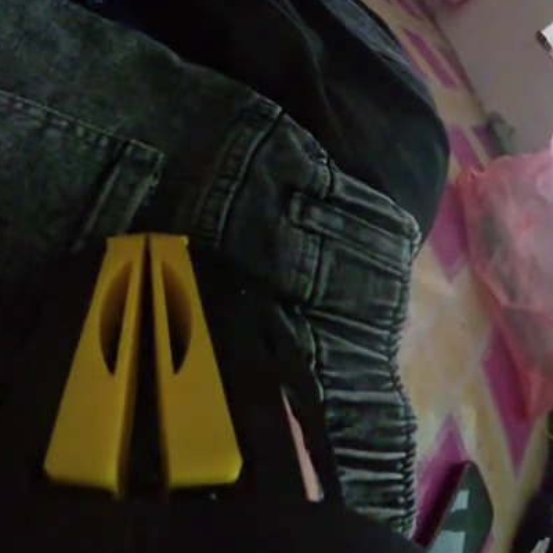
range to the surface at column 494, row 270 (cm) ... 50.4
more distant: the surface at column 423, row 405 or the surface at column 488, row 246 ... surface at column 488, row 246
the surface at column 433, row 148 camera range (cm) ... 28.1
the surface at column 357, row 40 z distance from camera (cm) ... 24.6
